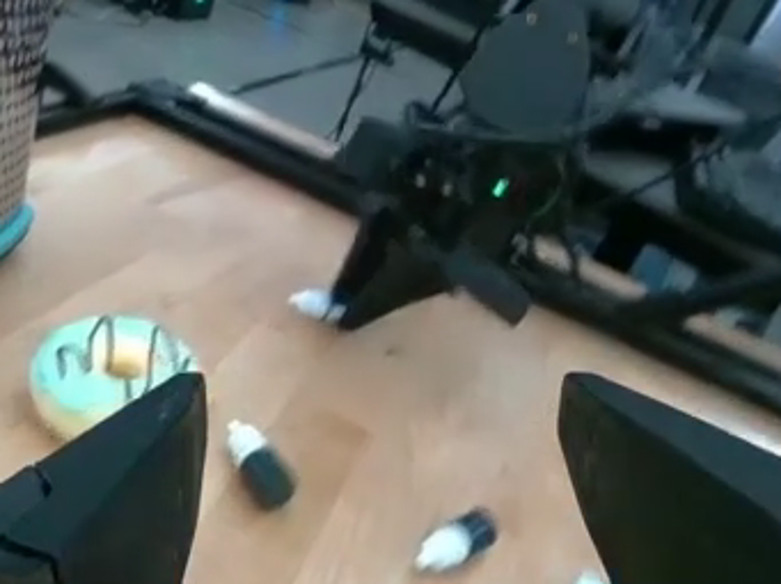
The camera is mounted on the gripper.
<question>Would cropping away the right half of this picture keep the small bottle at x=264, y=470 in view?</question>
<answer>yes</answer>
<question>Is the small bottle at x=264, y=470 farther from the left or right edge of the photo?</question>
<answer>right</answer>
